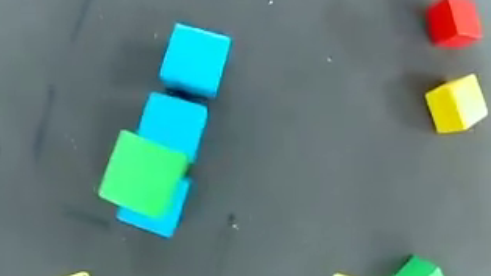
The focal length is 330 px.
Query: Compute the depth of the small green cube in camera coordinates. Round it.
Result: 13 cm
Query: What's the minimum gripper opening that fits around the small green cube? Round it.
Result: 3 cm
